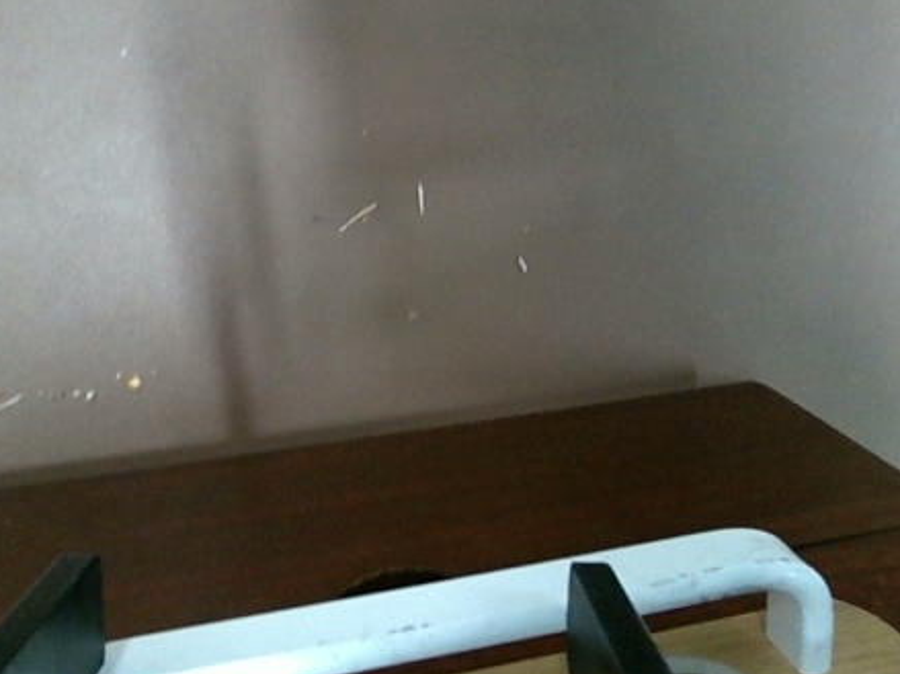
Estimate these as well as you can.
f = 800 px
### How far must I translate sideways so my jaws align with the white bar? No need to be exact.
Just about 3cm to the left.

### please estimate depth for the white bar
No need to be exact.
I'd say 15cm.

### Measure how far the white bar sits above or below the gripper's centerline in the wrist view. No need to be exact.
Looks like 1cm down.

